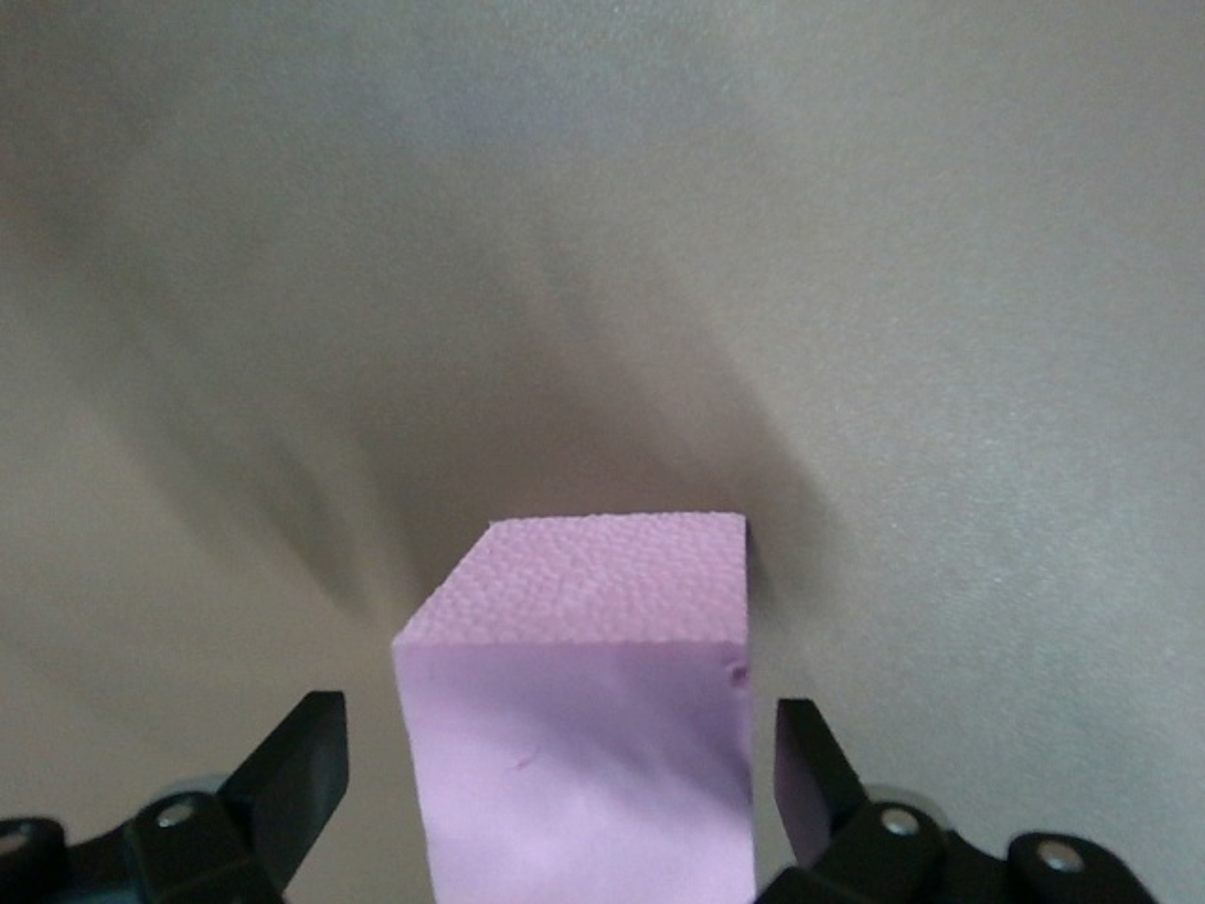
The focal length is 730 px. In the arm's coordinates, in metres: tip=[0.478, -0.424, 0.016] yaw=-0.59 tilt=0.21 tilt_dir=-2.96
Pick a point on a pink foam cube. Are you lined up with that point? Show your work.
Pink foam cube: at (584, 756)
Where the gripper would land: (562, 735)
Error right in the picture ≈ 0.012 m
Error up in the picture ≈ 0.021 m (as if seen from straight overhead; perspective puts the point's pixel below the landing spot)
Picture right, in the arm's axes = (cos(yaw), sin(yaw)) = (cos(-0.59), sin(-0.59)) = (0.831, -0.556)
Picture up, in the arm's axes = (-sin(yaw), cos(yaw)) = (0.556, 0.831)
Move = error right * picture right + error up * picture up = 0.012 * (0.831, -0.556) + 0.021 * (0.556, 0.831) = (0.022, 0.011) m
Target = tip + move = (0.478, -0.424) + (0.022, 0.011) = (0.500, -0.413) m
Length of the move = sqrt(0.022^2 + 0.011^2) = 0.025 m
Lined up (within 0.02 m)? 0.025 >= 0.02, so no
